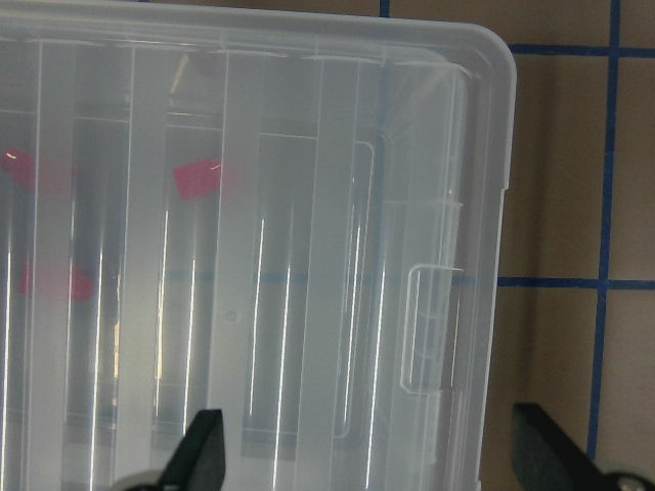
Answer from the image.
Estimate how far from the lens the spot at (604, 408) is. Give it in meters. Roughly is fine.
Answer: ~0.50 m.
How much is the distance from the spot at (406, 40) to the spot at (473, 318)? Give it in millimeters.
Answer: ~181 mm.
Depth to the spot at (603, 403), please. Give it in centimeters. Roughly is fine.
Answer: ~50 cm.
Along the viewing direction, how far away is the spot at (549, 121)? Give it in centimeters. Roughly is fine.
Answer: ~49 cm.
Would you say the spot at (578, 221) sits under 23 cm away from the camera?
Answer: No.
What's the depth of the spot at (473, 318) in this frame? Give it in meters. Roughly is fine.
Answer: ~0.30 m.
